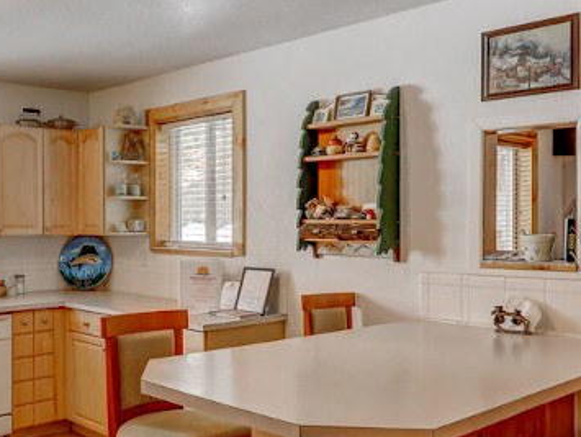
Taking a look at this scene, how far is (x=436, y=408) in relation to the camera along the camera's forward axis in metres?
1.85

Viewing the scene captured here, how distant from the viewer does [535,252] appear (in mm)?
3259

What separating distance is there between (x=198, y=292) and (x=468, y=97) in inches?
76.8

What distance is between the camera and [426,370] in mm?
2346

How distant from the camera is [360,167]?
3.86m

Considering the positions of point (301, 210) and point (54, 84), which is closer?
point (301, 210)

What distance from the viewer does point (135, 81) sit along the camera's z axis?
17.0 feet

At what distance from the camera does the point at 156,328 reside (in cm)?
270

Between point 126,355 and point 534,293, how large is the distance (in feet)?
5.85

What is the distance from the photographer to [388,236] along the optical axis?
3634mm

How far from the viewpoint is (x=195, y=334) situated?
387cm

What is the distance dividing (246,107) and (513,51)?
1.64 meters

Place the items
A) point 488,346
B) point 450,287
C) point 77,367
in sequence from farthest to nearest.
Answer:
point 77,367
point 450,287
point 488,346

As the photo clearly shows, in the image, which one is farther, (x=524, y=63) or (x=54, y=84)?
(x=54, y=84)

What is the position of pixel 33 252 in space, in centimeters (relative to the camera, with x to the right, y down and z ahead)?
(-197, 26, 515)

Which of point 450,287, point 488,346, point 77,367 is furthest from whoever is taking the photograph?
point 77,367

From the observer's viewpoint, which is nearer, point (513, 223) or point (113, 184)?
point (513, 223)

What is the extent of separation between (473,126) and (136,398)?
6.48ft

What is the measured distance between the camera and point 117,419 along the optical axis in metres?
2.52

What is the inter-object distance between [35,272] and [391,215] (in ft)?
9.52

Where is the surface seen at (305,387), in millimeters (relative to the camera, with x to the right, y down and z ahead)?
(35, 478, 2029)

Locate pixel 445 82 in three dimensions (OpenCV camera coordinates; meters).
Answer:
(0.72, -0.65, 3.56)

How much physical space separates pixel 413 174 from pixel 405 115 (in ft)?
0.99
